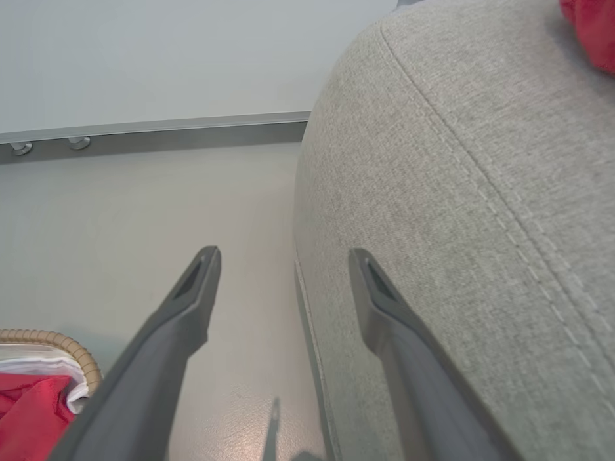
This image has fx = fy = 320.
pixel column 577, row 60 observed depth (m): 0.137
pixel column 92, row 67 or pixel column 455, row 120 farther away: pixel column 92, row 67
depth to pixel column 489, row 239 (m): 0.117
